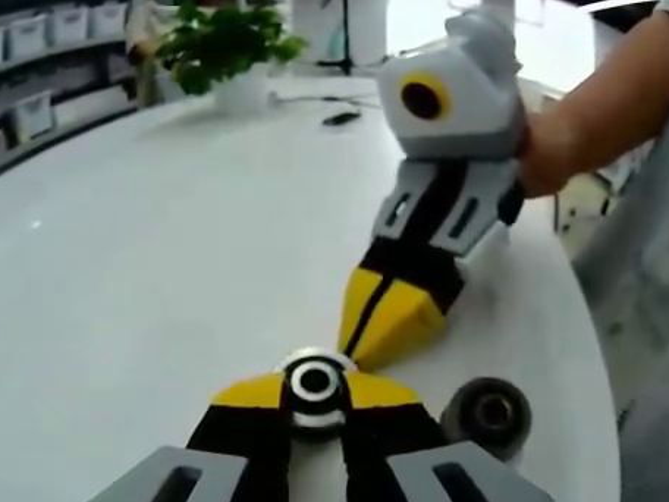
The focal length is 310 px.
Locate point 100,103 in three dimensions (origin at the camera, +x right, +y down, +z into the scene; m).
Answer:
(-1.783, -1.114, 1.694)

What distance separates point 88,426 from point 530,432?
0.218 m

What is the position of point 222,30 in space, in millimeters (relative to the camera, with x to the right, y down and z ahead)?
(-238, -482, 525)

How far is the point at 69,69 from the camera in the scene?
1.448 meters

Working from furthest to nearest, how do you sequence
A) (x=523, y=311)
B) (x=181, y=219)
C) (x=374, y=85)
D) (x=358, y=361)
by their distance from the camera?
1. (x=374, y=85)
2. (x=181, y=219)
3. (x=523, y=311)
4. (x=358, y=361)

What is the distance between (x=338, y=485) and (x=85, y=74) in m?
2.927

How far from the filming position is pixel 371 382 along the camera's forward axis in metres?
0.102

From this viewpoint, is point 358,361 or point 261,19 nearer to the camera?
point 358,361

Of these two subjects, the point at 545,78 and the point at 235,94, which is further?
the point at 545,78

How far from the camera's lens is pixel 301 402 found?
114 mm

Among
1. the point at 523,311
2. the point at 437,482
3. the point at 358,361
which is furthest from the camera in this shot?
the point at 523,311

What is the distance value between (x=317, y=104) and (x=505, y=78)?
69.8cm

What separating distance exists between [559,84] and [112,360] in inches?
220.10

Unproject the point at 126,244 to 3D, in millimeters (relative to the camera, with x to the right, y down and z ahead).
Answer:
(-182, -3, 231)

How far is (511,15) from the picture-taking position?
10.448ft

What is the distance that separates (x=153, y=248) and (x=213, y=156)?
235mm

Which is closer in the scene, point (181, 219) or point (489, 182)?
point (489, 182)

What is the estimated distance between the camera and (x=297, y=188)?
1.054ft

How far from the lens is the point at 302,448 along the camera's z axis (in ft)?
0.377

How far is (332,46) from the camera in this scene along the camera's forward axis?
1.743 m

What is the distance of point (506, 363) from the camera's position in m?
0.149

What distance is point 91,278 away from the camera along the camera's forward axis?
19.2 cm

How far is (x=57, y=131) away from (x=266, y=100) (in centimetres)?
183.1
